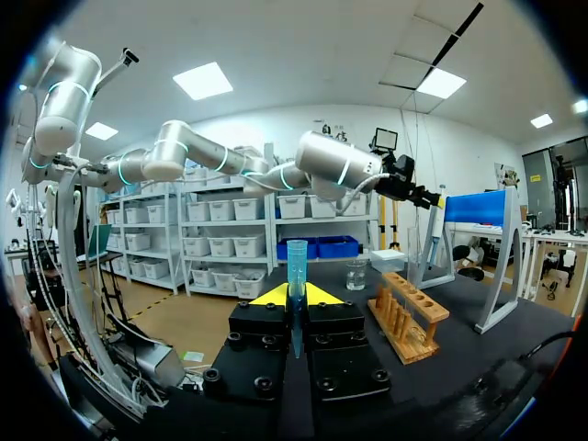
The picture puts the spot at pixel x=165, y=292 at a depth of two hundred seven centimetres.
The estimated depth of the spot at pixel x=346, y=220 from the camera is one hundred ninety-four centimetres.
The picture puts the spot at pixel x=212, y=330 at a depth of one hundred thirty-nine centimetres.
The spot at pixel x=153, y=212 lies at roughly two hundred nine centimetres from the camera.
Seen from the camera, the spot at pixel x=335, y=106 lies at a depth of two hundred fifty-five centimetres.
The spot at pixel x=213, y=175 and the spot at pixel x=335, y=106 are two hundred centimetres apart.
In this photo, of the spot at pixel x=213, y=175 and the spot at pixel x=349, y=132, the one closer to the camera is the spot at pixel x=213, y=175.
